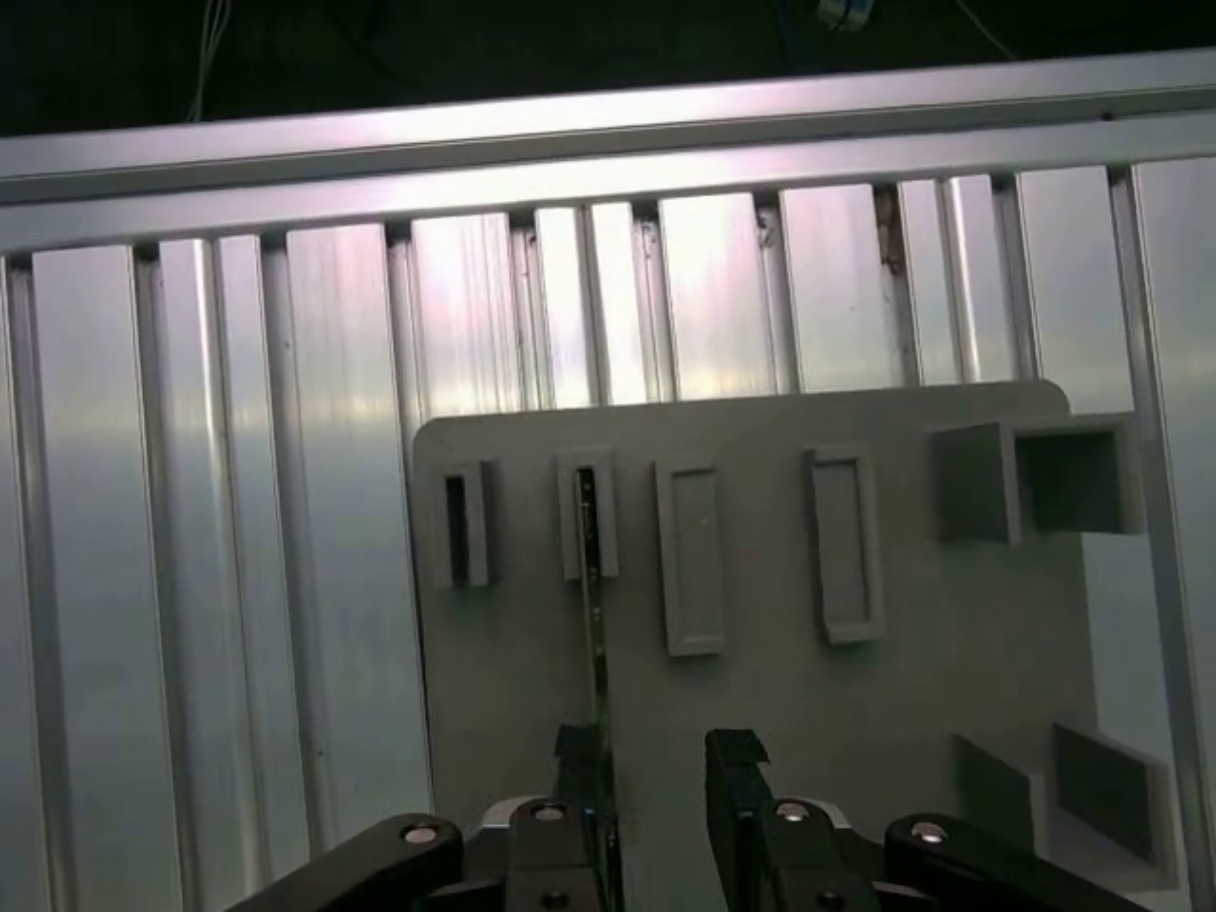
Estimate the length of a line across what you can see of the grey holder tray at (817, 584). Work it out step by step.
Actual span ≈ 20.6 cm
Edges: (426, 674), (1087, 634)
Span in the image = √((1087 − 426)² + (674 − 634)²) = 662 px
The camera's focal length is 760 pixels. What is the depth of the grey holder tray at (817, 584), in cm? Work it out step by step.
Distance from the camera = focal length × actual span ÷ span in the image = 760 × 20.6 ÷ 662 = 23.6 cm
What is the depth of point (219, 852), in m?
0.230
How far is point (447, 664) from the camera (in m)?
0.228
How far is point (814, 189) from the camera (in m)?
0.244
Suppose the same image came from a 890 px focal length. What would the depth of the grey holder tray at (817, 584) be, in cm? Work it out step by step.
Distance from the camera = focal length × actual span ÷ span in the image = 890 × 20.6 ÷ 662 = 27.7 cm
